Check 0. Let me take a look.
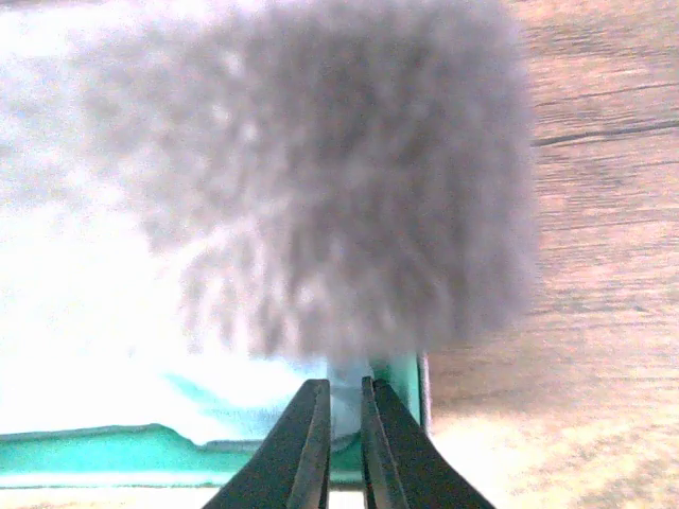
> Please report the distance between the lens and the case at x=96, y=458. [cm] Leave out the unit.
10.7
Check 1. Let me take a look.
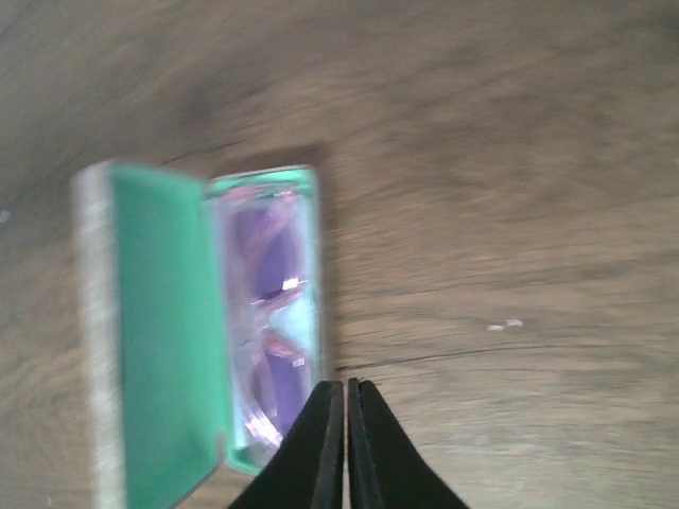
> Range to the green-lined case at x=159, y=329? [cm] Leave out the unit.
18.9
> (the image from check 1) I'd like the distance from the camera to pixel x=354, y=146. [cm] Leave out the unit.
20.0
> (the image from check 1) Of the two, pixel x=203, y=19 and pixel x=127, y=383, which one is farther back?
pixel x=203, y=19
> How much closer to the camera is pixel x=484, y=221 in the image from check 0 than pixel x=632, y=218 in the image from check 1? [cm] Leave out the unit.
5.1
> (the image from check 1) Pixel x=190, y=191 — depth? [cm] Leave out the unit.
21.2
